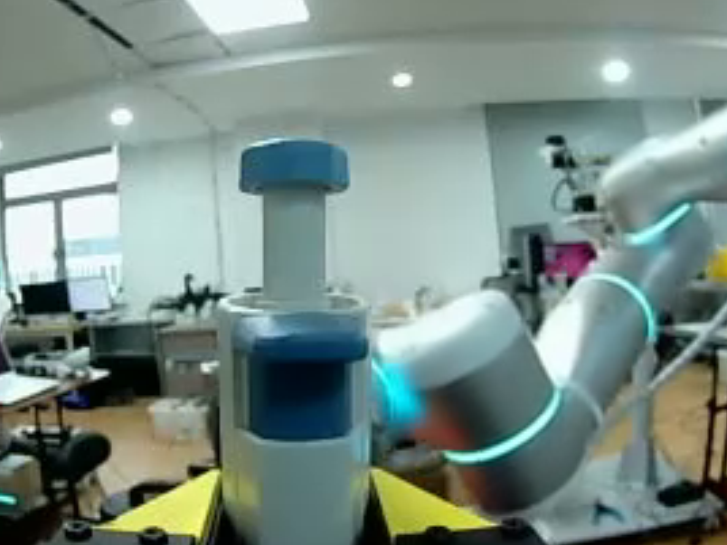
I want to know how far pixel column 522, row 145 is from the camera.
roughly 536.2 cm
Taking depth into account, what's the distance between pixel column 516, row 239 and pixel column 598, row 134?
roughly 140.8 cm
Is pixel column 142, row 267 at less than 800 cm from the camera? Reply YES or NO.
YES
